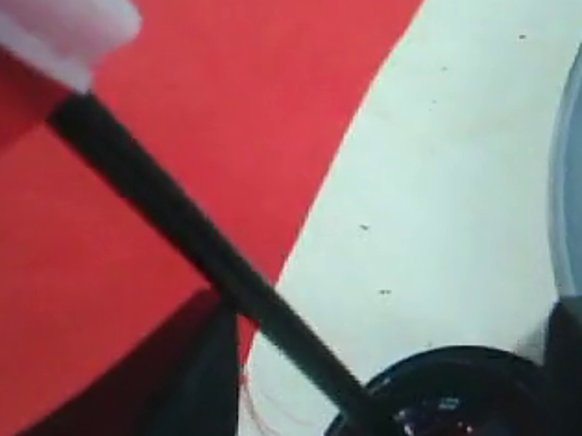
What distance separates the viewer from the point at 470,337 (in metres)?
0.215

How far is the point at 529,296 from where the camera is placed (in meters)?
0.215

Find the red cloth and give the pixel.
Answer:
[39,189]

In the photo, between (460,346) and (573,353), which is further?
(460,346)

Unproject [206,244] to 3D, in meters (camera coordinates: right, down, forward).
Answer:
(-0.010, 0.003, 0.107)

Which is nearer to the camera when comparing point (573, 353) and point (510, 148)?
point (573, 353)

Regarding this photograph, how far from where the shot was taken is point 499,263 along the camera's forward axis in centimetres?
22.4

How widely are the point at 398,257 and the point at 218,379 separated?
134 millimetres

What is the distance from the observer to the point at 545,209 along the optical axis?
0.227 metres

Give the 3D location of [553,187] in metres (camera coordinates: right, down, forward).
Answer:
(0.062, -0.007, 0.210)

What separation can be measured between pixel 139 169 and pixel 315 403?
139mm

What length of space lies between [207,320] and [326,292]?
0.448 feet

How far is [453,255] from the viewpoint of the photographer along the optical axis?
0.231m

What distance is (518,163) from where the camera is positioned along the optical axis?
9.42 inches

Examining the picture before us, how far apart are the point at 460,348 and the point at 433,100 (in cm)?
9.4

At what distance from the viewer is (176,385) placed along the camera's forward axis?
3.65 inches

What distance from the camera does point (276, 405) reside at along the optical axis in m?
0.230

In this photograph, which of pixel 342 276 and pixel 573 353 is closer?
pixel 573 353
